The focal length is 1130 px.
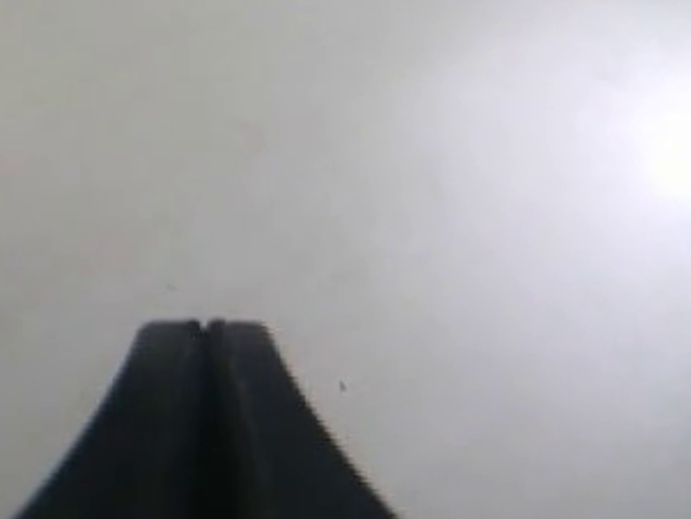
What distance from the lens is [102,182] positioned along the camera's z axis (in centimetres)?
47.2

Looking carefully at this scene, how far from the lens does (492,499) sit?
1.498 ft

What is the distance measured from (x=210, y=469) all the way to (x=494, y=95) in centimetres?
53.0

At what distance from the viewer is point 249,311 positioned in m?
0.463

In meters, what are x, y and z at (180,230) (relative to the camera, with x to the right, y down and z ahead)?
(-0.069, -0.011, 0.473)

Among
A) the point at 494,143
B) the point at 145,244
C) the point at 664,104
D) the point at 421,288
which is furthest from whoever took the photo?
the point at 664,104

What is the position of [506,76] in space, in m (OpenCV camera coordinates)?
(0.087, -0.100, 0.624)

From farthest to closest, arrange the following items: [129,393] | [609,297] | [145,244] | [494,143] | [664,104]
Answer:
[664,104]
[494,143]
[609,297]
[145,244]
[129,393]

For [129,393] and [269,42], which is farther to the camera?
[269,42]

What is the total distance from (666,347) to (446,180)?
4.78 inches

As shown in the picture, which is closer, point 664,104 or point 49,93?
point 49,93

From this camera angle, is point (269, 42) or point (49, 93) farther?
point (269, 42)

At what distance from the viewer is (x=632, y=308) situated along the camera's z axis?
1.808ft

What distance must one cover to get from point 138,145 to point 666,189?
0.284 m

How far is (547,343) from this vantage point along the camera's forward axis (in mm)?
518

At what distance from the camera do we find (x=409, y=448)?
455 millimetres

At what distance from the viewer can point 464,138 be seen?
1.904 ft

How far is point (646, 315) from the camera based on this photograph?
0.551m

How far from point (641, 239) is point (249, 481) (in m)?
0.519

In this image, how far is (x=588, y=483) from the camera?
481 millimetres

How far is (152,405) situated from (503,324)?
0.426 meters

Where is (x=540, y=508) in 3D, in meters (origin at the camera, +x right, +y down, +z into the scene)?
(0.072, 0.093, 0.464)

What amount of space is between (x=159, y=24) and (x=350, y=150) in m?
0.114
